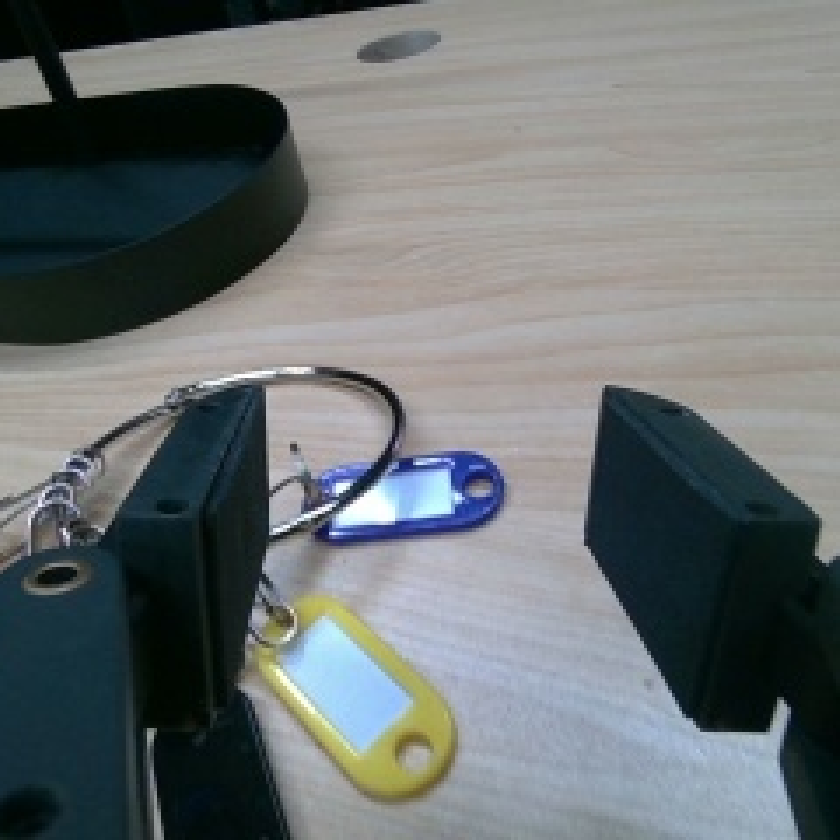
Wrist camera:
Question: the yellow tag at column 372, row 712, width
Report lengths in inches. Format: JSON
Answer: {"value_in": 0.8}

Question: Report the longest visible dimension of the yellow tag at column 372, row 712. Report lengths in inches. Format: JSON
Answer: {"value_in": 1.5}

